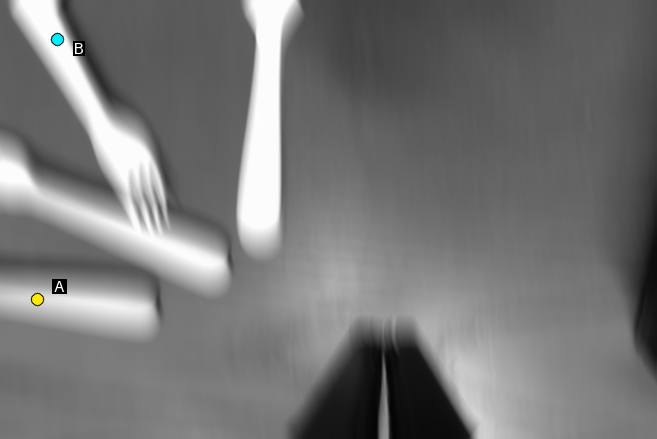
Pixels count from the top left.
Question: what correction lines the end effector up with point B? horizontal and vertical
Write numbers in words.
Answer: six inches left / one inch up

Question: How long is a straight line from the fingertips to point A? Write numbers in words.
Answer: nine inches

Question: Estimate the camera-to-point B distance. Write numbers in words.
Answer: nine inches

